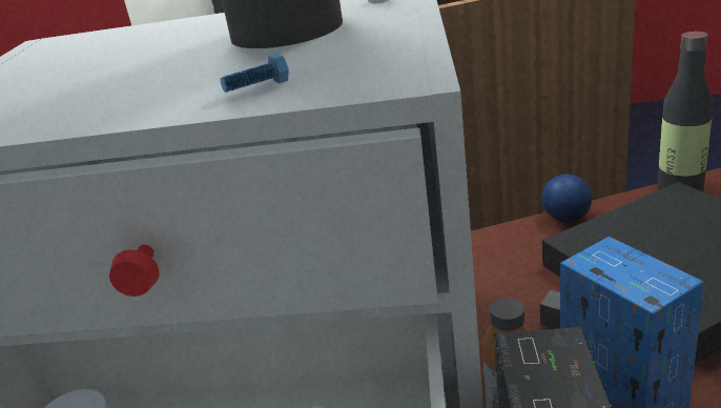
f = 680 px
Roughly how far is the box near x=635, y=328 from the bolt near x=258, y=75 in the actual scene?
Approximately 38.3 centimetres
How far off is the ball near x=567, y=198 from whoever took this picture?
Approximately 92.9 centimetres
Relative to the camera, is the box near x=635, y=328 farther off than the bottle near x=686, y=118?
No
What is the range offset of point x=64, y=403 behind point x=389, y=250?
Approximately 7.1 centimetres
distance camera the bolt near x=258, y=75
Approximately 40.1 centimetres
Point x=589, y=261 — depth?
Approximately 62.2 centimetres
Is distance camera to point x=271, y=396 smaller than 30 centimetres?
No
